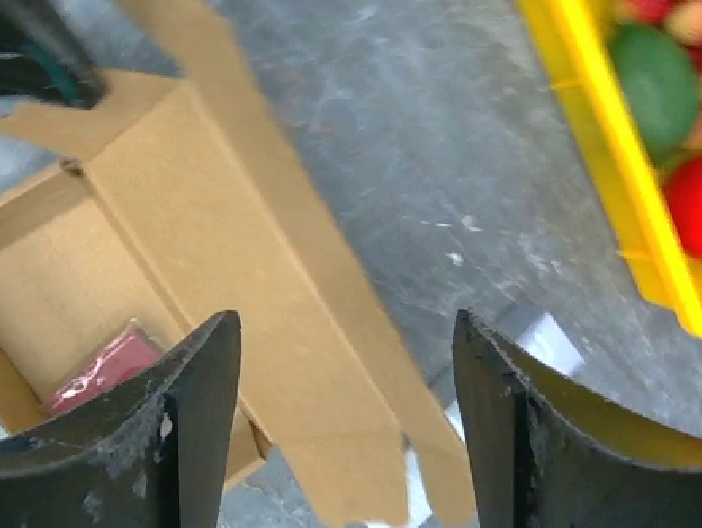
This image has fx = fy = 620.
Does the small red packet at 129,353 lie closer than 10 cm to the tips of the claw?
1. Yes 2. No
2.
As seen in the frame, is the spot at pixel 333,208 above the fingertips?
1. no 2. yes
2.
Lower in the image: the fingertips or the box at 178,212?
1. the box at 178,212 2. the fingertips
2.
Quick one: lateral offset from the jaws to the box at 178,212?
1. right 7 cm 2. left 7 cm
2.
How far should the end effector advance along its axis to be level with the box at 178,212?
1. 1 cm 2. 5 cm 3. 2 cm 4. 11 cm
4.
